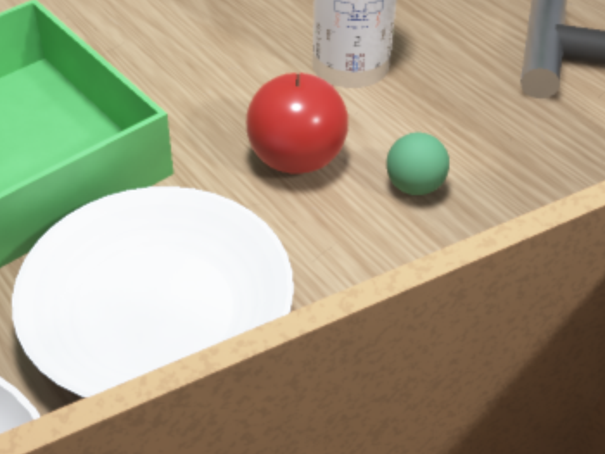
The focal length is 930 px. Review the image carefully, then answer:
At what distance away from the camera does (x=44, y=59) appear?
0.684 m

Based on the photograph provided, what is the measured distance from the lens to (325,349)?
0.861 ft

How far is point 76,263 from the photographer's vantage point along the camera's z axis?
1.768 feet

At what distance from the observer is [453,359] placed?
308 mm

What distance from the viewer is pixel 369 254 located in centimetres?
56.3

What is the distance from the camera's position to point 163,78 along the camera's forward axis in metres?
0.676

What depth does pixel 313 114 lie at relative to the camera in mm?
567

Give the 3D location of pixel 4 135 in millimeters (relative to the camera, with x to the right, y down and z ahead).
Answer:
(-205, -63, 626)

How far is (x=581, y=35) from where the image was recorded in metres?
0.680

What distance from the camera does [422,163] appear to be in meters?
0.570
